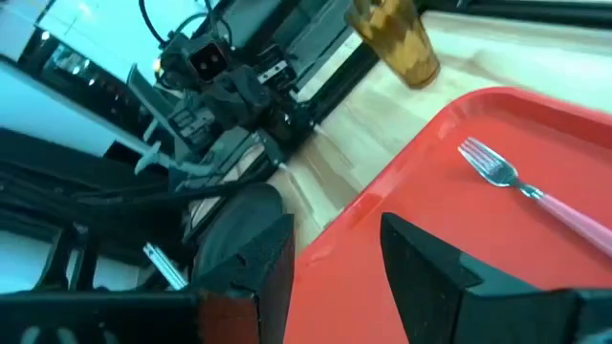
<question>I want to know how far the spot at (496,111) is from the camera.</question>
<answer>1.3 ft</answer>
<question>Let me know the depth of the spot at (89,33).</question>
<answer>7.9 ft</answer>
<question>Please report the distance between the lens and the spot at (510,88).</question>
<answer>1.2 ft</answer>
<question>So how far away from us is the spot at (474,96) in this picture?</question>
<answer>1.3 ft</answer>
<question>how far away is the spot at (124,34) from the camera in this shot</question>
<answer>8.1 ft</answer>
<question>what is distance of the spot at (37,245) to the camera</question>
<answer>8.3 ft</answer>
